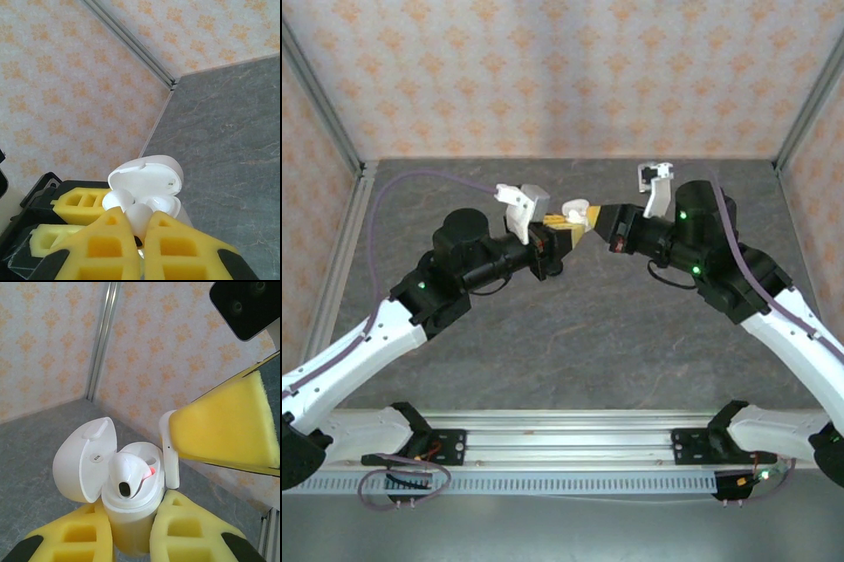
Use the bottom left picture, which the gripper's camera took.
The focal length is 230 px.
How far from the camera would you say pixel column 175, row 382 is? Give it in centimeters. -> Estimated at 72.6 cm.
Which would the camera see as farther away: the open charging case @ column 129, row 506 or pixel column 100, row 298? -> Looks like pixel column 100, row 298.
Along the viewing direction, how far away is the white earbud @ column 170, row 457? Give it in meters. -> Around 0.093 m.
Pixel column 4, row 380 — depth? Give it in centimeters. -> Its depth is about 58.8 cm.
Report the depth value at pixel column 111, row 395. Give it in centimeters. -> Maybe 87.9 cm.
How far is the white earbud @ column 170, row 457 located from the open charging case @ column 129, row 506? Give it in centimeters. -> Approximately 2.8 cm.
